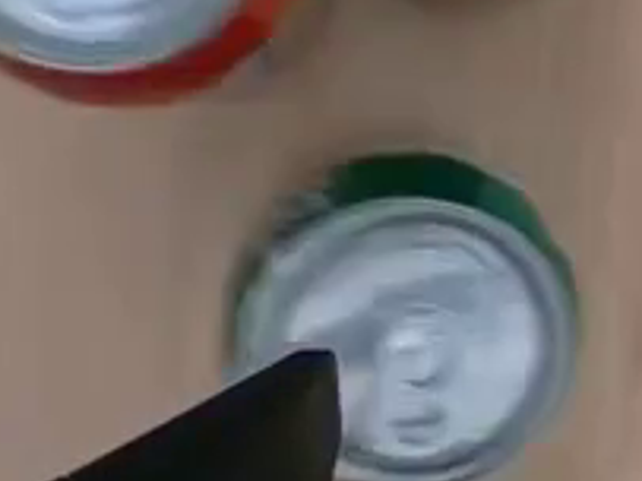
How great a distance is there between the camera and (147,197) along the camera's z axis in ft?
1.13

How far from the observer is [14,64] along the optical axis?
0.18m

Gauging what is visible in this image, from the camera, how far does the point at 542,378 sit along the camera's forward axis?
17.6 centimetres

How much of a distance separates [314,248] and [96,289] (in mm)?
187

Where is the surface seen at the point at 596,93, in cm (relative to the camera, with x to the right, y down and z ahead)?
(9.1, -4.9, 33.2)

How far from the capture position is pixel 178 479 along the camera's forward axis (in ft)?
0.26

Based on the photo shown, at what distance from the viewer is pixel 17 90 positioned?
342 millimetres

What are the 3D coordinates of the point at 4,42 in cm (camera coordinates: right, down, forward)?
(-4.8, -3.1, 17.6)

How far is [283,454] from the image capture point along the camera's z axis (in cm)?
9.4

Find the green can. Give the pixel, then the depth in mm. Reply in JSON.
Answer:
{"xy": [406, 337], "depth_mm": 175}

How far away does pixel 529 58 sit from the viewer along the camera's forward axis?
0.33 metres

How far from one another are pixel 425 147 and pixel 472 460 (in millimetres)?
174

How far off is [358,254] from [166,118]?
0.588 feet

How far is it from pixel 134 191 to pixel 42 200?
0.03 meters

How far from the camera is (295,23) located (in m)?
0.34
